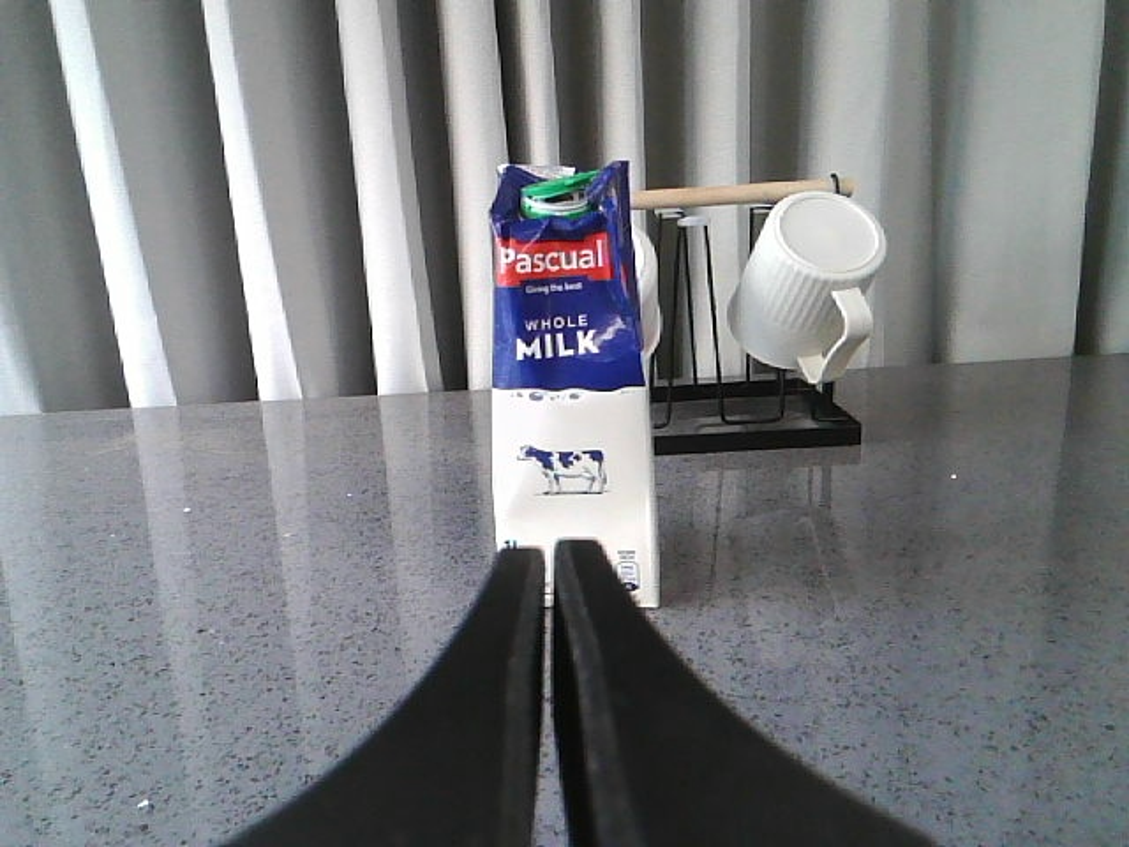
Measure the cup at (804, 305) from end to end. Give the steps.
Real span: about 11.8 cm
Opposite edges: (779, 365), (851, 200)
Apparent span = sqrt((851 - 779)^2 + (365 - 200)^2) = 180 px
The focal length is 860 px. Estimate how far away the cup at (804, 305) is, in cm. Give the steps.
Depth = focal length * real span / apparent span = 860 * 11.8 / 180 = 56.4 cm
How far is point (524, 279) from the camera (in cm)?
35.8
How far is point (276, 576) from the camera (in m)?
0.463
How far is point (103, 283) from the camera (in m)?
0.788
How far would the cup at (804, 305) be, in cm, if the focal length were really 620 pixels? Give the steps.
Depth = focal length * real span / apparent span = 620 * 11.8 / 180 = 40.6 cm
